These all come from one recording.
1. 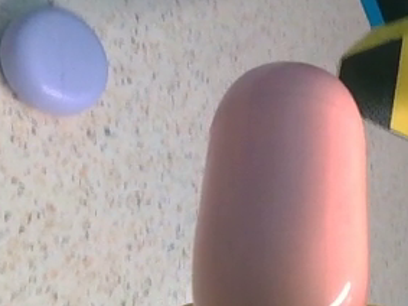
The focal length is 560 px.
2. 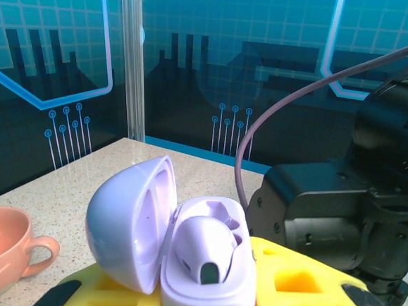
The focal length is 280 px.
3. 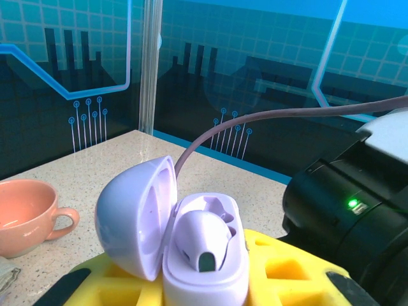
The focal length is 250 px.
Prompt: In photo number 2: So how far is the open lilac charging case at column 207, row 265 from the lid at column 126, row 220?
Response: about 1.9 centimeters

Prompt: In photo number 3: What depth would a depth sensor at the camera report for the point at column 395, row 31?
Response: about 52.2 centimeters

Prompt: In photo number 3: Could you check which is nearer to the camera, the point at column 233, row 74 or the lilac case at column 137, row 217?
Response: the lilac case at column 137, row 217

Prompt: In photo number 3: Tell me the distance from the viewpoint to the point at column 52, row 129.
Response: about 59.0 centimeters

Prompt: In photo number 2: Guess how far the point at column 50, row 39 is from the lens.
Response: about 56.1 centimeters

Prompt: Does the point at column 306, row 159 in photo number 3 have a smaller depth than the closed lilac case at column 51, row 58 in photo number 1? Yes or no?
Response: no

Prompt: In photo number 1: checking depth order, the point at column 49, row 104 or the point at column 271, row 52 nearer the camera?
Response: the point at column 49, row 104

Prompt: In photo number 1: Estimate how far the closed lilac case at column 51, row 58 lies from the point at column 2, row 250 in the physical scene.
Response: about 8.1 centimeters

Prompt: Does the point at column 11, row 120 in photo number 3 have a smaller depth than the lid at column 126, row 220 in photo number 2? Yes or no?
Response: no

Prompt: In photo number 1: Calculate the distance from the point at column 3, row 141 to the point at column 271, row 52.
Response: about 23.1 centimeters

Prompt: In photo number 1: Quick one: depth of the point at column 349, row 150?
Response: about 6.8 centimeters

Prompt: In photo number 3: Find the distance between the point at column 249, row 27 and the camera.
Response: about 64.4 centimeters

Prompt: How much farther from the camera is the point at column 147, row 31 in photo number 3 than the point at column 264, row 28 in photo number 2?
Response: 13.3 centimeters

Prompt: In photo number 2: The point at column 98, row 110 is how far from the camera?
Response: about 72.1 centimeters

